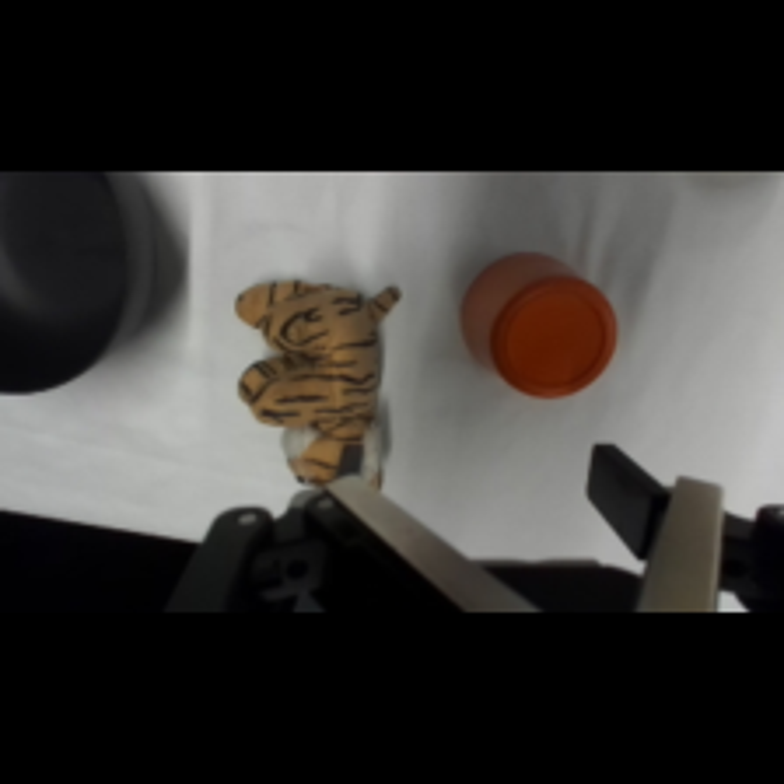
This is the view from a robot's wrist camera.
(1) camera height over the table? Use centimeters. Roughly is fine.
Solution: 28 cm
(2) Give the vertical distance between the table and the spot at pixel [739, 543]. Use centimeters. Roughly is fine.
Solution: 19 cm
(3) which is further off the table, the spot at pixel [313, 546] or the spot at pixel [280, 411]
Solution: the spot at pixel [313, 546]
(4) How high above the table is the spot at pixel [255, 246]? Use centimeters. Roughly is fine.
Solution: 0 cm
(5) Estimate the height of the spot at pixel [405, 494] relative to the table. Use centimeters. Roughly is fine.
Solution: 0 cm
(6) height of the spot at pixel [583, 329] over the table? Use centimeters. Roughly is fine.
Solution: 8 cm
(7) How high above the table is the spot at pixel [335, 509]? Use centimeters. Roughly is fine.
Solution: 19 cm
